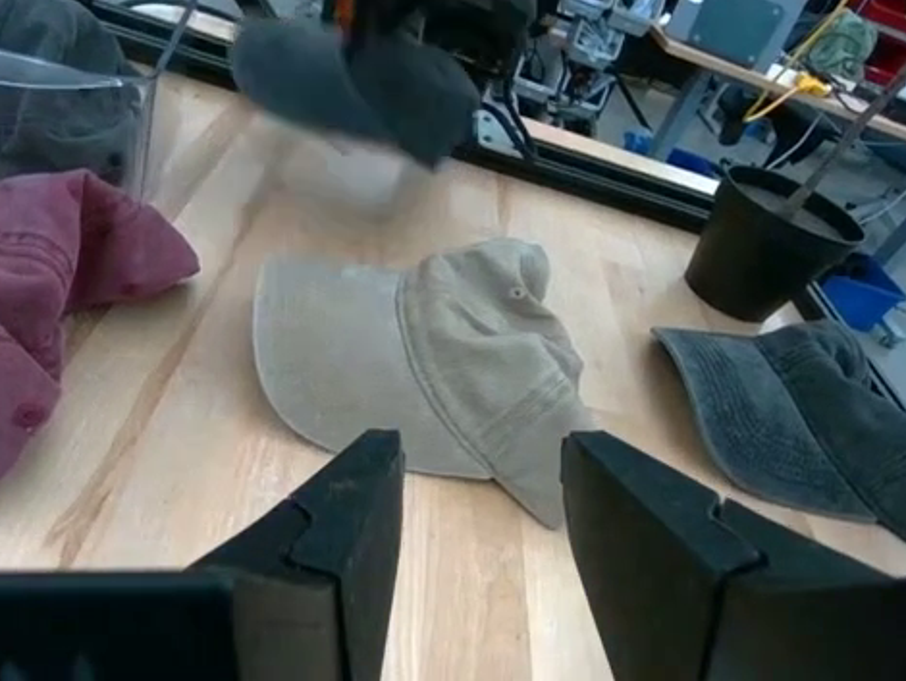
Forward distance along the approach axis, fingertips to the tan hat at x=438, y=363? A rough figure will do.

19 cm.

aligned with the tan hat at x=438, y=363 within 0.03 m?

No.

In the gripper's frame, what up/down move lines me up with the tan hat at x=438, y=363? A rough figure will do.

Down: 7 cm.

